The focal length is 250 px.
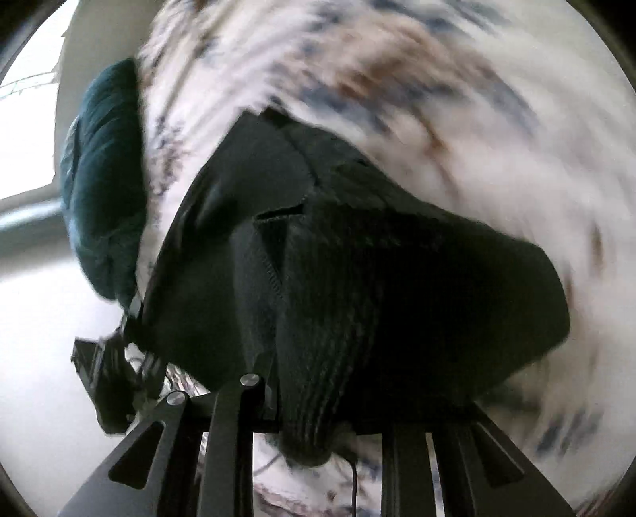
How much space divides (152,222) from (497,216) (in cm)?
64.7

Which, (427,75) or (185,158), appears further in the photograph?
(185,158)

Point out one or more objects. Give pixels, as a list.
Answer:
- dark teal cushion (103, 179)
- black knit garment (357, 259)

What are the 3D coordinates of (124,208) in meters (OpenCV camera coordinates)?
(-0.463, -0.143, 0.434)

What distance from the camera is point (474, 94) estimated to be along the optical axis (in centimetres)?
11.7

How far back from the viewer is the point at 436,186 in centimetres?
15.9

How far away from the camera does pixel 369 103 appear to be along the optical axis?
0.169 metres

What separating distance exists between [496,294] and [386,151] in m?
0.133

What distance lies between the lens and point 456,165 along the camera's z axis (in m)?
0.145

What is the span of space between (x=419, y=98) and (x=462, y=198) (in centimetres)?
8.6

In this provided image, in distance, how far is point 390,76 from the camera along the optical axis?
150mm

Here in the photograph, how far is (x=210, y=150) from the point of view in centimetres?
30.2

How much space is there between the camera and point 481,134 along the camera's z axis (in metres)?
0.125

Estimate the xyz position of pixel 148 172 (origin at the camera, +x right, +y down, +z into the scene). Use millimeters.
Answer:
(-432, -246, 471)

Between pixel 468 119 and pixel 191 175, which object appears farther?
pixel 191 175

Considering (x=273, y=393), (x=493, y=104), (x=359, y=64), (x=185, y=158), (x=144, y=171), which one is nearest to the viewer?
(x=273, y=393)

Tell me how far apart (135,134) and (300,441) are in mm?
700

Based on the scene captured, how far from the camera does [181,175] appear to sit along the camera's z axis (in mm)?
366
